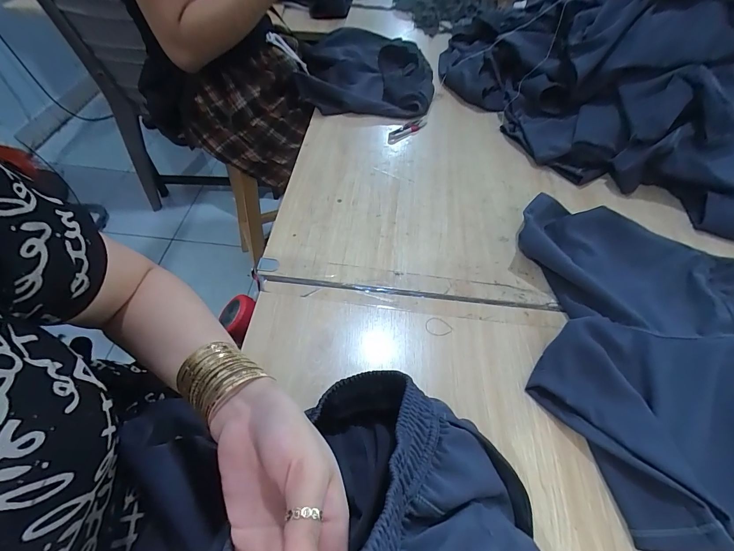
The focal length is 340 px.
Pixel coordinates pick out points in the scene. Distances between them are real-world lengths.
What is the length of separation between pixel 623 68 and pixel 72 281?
796 mm

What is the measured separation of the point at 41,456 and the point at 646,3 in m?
0.944

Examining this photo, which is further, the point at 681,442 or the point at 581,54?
the point at 581,54

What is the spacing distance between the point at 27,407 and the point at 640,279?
63.9cm

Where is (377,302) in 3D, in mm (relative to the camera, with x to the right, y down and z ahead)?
(14, 35, 449)

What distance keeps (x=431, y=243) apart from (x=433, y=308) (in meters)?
0.111

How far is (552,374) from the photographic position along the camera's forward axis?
1.264 feet

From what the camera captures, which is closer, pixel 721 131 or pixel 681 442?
pixel 681 442

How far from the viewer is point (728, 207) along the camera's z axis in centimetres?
53.8

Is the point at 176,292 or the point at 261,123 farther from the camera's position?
the point at 261,123

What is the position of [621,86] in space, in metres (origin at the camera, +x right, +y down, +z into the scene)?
(0.433, -0.321, 0.579)

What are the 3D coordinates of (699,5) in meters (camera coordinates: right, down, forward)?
(0.547, -0.443, 0.561)

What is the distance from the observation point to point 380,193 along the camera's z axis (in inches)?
22.49

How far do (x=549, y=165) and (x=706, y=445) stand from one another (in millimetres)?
465

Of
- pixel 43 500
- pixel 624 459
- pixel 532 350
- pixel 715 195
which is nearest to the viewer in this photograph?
pixel 43 500

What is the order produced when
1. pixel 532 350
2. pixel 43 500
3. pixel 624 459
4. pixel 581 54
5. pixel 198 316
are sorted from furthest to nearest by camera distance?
pixel 581 54
pixel 532 350
pixel 624 459
pixel 198 316
pixel 43 500

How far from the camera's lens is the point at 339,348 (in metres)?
0.412

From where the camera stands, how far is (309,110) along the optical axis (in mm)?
739

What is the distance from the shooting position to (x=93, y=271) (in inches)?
9.65

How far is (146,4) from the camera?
21.24 inches

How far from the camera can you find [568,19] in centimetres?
65.0

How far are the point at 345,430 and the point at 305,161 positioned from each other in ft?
1.501

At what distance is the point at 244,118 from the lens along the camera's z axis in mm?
705
